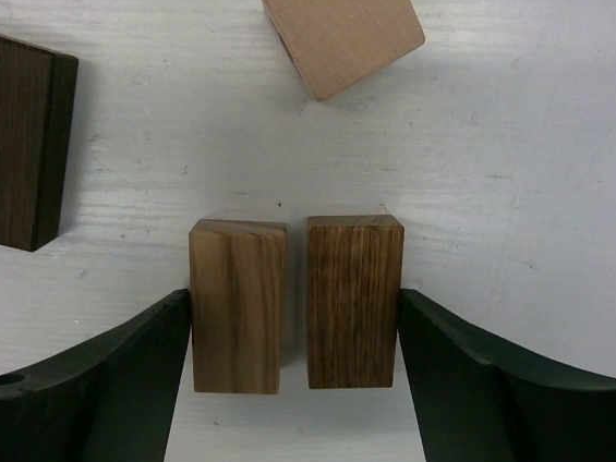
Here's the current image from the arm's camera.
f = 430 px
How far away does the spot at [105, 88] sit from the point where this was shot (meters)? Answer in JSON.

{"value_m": 0.128}

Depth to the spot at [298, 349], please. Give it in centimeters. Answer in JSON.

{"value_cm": 15.8}

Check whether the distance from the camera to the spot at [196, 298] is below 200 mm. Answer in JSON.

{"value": true}

